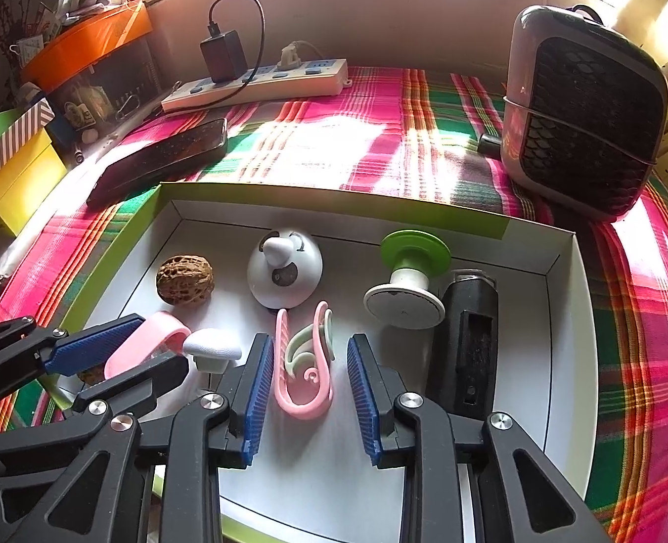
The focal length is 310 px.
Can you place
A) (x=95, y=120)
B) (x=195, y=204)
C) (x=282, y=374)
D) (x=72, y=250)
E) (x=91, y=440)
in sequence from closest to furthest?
(x=91, y=440) → (x=282, y=374) → (x=195, y=204) → (x=72, y=250) → (x=95, y=120)

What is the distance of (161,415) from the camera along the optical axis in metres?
0.116

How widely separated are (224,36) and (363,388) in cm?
39.2

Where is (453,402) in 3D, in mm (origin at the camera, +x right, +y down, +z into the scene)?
(43, 46, 95)

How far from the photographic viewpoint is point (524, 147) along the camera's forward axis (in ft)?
0.501

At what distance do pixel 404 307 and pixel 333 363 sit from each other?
0.040 metres

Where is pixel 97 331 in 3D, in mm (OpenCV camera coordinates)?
(-109, 29, 109)

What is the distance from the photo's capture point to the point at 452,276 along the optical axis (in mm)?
126

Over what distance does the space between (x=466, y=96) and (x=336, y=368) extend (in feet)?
1.069

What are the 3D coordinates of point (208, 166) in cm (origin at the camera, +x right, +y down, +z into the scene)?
(-10.6, -9.0, 23.5)

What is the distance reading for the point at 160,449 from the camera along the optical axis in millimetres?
58

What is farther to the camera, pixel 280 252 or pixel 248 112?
pixel 248 112

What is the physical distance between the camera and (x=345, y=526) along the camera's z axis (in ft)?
0.284

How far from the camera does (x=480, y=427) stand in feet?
0.232

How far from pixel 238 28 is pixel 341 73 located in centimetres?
25.0

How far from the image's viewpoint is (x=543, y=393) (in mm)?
105

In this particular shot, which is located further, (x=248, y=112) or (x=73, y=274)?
(x=248, y=112)

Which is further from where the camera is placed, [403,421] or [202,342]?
[202,342]

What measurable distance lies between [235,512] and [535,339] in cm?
15.3

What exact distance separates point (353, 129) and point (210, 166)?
0.127m

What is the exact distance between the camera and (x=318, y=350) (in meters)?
0.113

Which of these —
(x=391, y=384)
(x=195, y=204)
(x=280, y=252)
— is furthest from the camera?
(x=195, y=204)

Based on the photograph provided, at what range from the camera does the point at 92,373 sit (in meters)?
0.111
